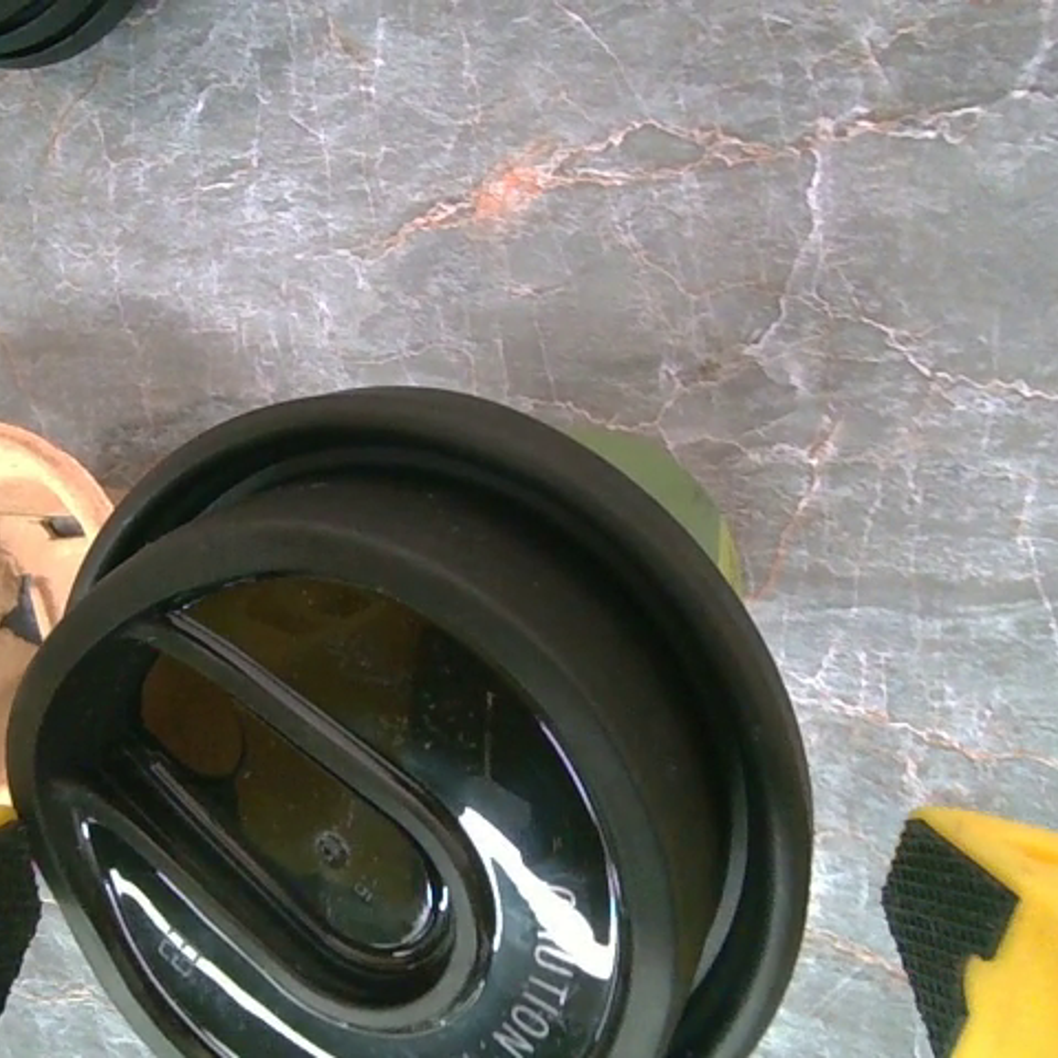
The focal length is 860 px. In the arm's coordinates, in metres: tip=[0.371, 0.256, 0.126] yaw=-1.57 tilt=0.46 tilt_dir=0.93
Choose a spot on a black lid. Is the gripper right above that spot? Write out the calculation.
Black lid: at (406, 706)
Where the gripper would land: (462, 845)
Error right in the image ≈ -0.001 m
Error up in the image ≈ 0.020 m
Image right, in the arm's axes = (cos(yaw), sin(yaw)) = (cos(-1.57), sin(-1.57)) = (0.001, -1.000)
Image up, in the arm's axes = (-sin(yaw), cos(yaw)) = (1.000, 0.001)
Move = error right × image right + error up × image up = -0.001 × (0.001, -1.000) + 0.020 × (1.000, 0.001) = (0.020, 0.001) m
Target = tip + move = (0.371, 0.256) + (0.020, 0.001) = (0.391, 0.257) m
Length of the move = √(0.020² + 0.001²) = 0.02002 m
Lined up (within 0.02 m)? 0.02002 ≥ 0.02, so no
